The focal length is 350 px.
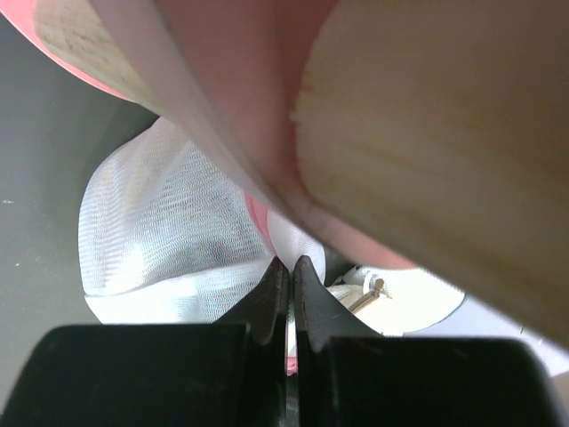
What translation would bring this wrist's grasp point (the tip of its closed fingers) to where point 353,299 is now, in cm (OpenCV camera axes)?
(7.0, 7.5, 23.4)

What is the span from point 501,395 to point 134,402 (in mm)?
32

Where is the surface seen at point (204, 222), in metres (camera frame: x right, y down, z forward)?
(-0.045, 0.005, 0.184)

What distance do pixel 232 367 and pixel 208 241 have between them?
153mm

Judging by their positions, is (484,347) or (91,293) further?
(91,293)

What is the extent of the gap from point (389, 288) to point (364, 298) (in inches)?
1.75

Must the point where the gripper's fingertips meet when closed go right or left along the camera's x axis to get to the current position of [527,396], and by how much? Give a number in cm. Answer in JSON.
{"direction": "right", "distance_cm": 2.0}

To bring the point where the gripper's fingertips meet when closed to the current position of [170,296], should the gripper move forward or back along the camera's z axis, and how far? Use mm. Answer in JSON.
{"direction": "forward", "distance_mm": 48}

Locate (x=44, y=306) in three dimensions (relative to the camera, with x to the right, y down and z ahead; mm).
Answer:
(-157, 59, 221)

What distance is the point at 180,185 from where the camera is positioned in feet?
0.619

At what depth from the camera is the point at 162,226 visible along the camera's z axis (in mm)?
192

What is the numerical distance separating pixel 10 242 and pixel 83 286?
0.053 metres

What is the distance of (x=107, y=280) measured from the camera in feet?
0.683

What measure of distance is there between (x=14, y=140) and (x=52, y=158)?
0.73 inches

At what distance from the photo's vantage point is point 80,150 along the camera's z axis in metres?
0.196

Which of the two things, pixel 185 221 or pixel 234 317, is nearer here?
pixel 234 317

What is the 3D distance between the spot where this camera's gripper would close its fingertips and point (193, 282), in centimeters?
6.9

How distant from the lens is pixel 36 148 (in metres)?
0.182

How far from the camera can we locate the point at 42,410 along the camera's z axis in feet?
0.097

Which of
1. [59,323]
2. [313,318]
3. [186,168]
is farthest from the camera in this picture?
[59,323]

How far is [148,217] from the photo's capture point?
7.64 inches

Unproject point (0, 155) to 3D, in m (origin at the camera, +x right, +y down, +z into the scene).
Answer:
(-0.146, -0.030, 0.174)

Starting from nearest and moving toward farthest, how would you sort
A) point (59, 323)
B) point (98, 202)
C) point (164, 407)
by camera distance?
point (164, 407) → point (98, 202) → point (59, 323)

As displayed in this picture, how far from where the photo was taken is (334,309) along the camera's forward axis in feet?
0.280

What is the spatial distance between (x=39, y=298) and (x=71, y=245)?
0.039 m

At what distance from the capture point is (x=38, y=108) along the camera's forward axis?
176mm

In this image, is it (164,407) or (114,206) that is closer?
(164,407)
